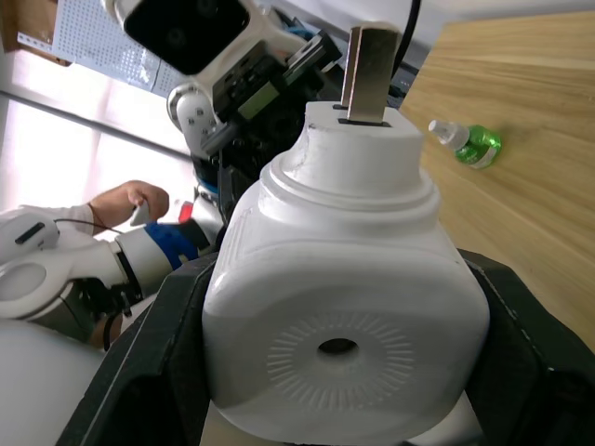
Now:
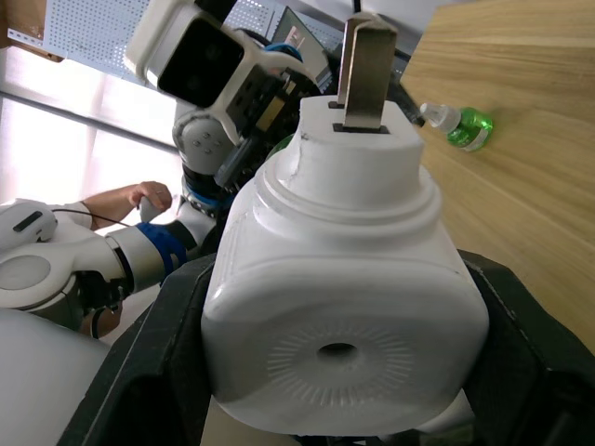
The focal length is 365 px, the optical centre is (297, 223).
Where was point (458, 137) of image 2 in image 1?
[466, 154]
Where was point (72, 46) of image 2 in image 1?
[80, 52]
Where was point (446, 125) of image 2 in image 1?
[455, 143]
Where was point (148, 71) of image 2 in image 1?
moved
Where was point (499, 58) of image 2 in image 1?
[508, 76]
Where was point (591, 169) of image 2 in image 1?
out of view
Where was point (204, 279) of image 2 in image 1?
on the gripper
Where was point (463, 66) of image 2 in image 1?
[471, 83]
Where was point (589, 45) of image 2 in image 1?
out of view
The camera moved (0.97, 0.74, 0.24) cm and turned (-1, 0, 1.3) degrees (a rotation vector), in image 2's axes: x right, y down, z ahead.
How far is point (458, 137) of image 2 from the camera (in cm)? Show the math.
In image 1: (466, 154)
Lens distortion: small
Corrected for the turn = (466, 154) rotated by (1, 0, -1.3) degrees = (465, 144)
Parallax in x = 465 - 458 = 7 px, too small to triangulate
Estimated depth ~ 40.9 cm
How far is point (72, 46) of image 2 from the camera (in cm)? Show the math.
In image 1: (80, 52)
Lens distortion: small
Corrected for the turn = (80, 52) rotated by (1, 0, -1.3) degrees = (74, 49)
Parallax in y = 49 - 46 = 3 px, too small to triangulate
Estimated depth ~ 124.0 cm
